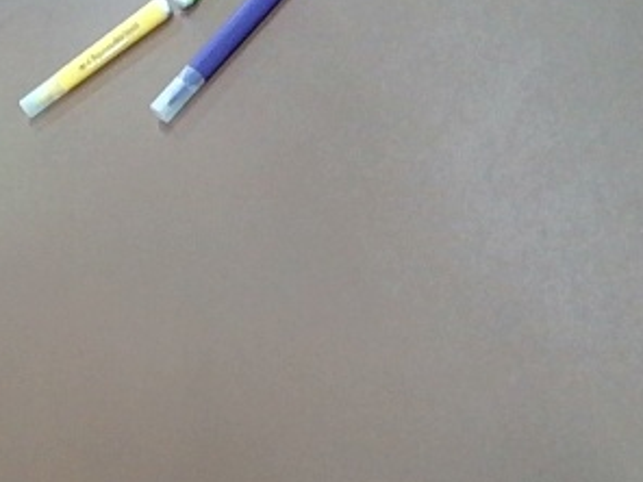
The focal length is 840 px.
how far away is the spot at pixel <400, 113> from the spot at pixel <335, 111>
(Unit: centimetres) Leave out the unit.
3.9
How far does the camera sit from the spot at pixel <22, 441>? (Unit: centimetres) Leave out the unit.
41.4
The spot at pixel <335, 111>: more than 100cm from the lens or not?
No
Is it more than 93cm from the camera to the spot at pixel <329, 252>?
No
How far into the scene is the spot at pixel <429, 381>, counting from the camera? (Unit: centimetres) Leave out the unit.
33.4
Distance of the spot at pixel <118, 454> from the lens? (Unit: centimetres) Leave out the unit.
38.1
